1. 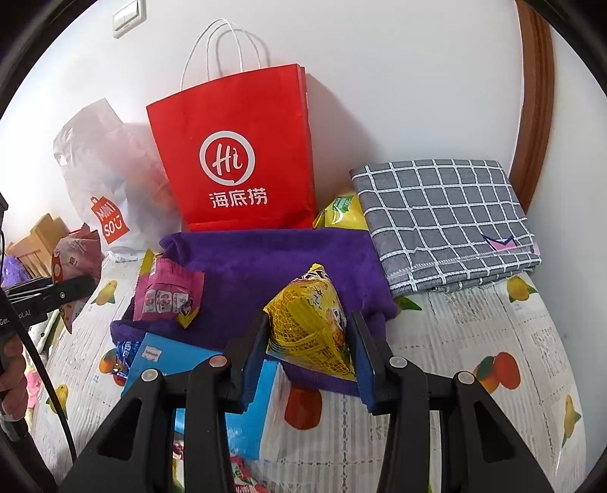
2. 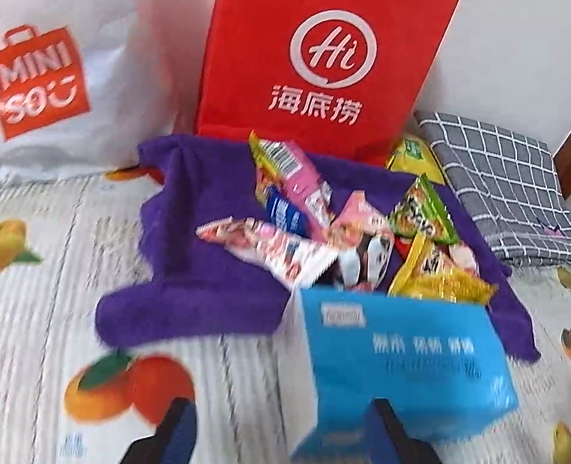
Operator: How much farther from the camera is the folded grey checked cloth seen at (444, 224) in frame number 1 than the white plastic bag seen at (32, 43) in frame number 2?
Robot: 0.096 meters
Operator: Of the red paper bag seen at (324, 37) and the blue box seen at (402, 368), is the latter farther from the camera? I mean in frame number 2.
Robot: no
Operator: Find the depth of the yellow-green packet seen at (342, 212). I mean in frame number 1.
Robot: 0.357 meters
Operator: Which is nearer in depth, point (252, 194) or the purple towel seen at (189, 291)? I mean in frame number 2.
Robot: the purple towel seen at (189, 291)
